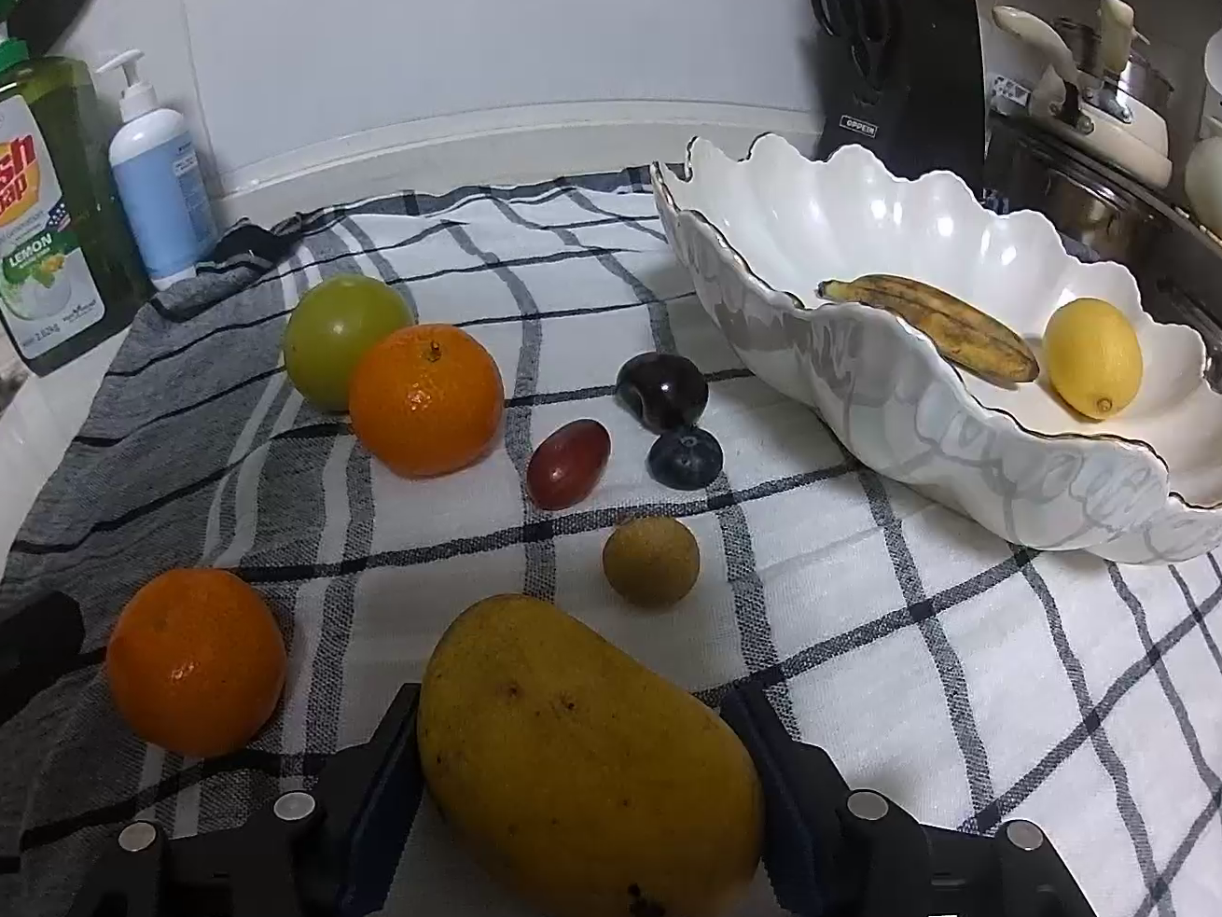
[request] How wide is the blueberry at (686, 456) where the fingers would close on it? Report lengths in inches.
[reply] 0.9 inches
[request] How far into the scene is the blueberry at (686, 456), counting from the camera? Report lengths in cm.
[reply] 16.2 centimetres
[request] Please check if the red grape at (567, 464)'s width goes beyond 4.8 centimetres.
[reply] no
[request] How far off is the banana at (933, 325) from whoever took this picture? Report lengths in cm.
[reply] 19.6 centimetres
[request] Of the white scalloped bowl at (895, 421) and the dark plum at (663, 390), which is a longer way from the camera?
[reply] the dark plum
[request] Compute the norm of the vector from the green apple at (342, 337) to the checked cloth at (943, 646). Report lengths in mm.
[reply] 202 millimetres
